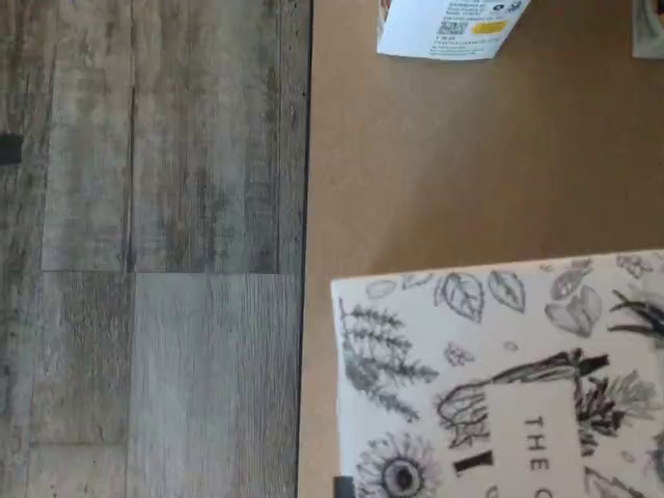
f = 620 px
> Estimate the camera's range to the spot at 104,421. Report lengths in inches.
13.8 inches
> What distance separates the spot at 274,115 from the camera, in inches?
14.9 inches
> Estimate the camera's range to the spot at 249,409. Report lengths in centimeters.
35.6 centimeters
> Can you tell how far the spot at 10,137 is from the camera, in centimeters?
36.8 centimeters
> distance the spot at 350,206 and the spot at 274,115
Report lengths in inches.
4.3 inches
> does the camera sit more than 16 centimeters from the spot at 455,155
yes
